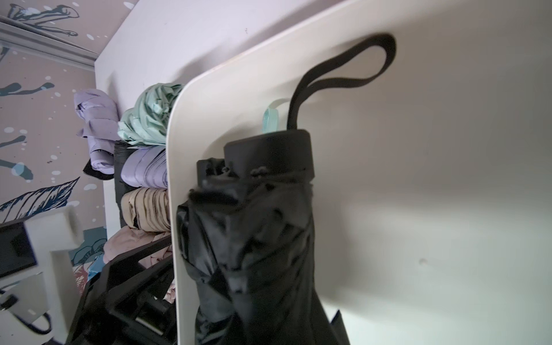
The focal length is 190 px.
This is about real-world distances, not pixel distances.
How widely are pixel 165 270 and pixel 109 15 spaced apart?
582mm

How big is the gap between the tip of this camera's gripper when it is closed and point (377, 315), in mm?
105

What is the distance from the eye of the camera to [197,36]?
0.262 meters

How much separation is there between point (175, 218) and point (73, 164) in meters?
0.614

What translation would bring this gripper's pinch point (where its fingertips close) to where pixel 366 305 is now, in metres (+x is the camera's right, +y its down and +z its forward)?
(0.069, 0.047, 0.055)

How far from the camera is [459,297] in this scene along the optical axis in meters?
0.118

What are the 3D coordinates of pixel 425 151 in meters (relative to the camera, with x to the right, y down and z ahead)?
(0.096, -0.011, 0.125)

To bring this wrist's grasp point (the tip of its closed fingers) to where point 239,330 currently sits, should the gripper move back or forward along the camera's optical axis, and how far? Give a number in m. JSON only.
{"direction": "back", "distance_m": 0.032}

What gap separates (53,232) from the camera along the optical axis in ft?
0.480

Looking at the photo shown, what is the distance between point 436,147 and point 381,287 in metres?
0.100

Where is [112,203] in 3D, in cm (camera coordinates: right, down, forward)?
(-42.5, 8.0, 49.9)

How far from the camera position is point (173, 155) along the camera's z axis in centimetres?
17.1

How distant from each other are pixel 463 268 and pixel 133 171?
350 millimetres

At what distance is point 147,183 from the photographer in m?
0.257

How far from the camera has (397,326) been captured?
0.138 meters

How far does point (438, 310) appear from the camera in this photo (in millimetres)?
124

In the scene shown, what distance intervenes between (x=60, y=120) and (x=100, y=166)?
1.048 feet

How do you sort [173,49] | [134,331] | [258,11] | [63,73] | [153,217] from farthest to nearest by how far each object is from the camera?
[63,73] > [173,49] > [153,217] > [258,11] > [134,331]

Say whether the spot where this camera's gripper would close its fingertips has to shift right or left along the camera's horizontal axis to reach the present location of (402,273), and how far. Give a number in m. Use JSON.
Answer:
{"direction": "right", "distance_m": 0.087}

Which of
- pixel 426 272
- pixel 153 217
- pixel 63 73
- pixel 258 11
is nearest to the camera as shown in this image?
pixel 426 272

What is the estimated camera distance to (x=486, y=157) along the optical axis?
0.110 metres

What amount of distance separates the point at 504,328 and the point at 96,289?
0.983ft

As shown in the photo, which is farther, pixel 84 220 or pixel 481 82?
pixel 84 220

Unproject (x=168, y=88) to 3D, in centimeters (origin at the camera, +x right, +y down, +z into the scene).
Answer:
(-11.1, -7.8, 19.6)

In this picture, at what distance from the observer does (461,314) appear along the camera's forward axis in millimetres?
118

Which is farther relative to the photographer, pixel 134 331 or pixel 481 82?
pixel 134 331
